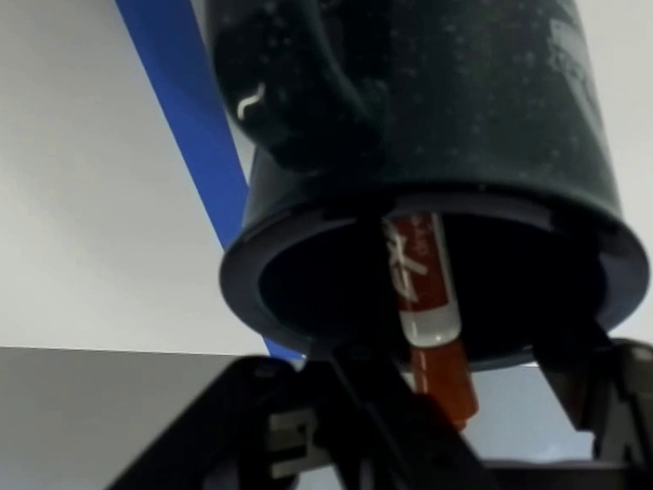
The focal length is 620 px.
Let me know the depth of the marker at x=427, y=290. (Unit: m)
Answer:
0.168 meters.
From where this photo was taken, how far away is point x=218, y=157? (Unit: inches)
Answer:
10.1 inches.
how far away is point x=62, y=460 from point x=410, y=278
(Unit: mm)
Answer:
1068 millimeters.
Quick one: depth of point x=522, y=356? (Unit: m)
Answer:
0.178 meters.
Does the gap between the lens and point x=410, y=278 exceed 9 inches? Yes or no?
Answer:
No.
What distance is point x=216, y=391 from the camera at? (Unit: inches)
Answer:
4.4 inches.
